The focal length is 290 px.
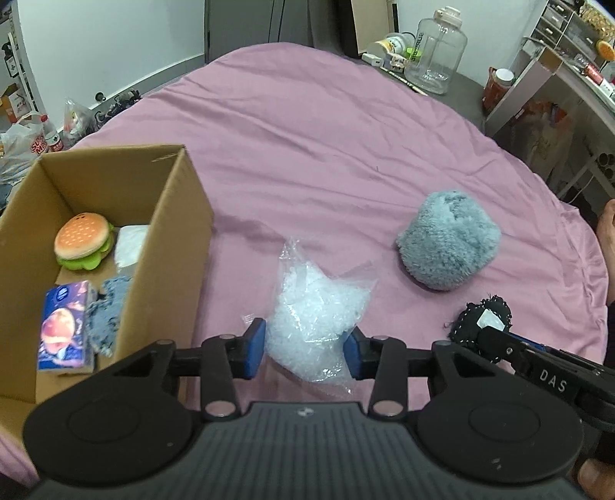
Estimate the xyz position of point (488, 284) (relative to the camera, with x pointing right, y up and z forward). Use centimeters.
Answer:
(19.0, -2.8, 25.0)

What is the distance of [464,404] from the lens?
0.055 meters

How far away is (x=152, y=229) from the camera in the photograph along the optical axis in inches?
5.12

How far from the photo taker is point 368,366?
0.097m

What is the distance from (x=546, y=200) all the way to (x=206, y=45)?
1.666m

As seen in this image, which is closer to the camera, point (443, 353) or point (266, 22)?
point (443, 353)

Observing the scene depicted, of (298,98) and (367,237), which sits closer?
(367,237)

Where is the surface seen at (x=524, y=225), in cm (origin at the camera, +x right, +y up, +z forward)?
(30.8, 4.4, 31.1)

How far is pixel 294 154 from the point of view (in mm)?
302

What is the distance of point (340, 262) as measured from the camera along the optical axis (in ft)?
0.787

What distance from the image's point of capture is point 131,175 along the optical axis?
178 mm

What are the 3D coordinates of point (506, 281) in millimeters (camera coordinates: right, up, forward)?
(222, -27, 256)

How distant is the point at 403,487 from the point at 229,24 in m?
1.610

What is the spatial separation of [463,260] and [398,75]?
1.920 ft

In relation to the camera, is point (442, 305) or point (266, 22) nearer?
point (442, 305)

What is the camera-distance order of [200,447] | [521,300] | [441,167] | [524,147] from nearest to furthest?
1. [200,447]
2. [521,300]
3. [441,167]
4. [524,147]

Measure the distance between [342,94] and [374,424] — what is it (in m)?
0.436

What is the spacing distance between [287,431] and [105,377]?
0.173ft

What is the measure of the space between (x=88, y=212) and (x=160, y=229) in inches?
5.84

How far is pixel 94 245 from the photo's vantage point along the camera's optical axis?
189 millimetres

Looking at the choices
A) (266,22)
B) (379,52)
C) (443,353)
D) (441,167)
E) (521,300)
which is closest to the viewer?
(443,353)

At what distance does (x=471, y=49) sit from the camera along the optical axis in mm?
624

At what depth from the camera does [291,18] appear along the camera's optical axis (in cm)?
88.2
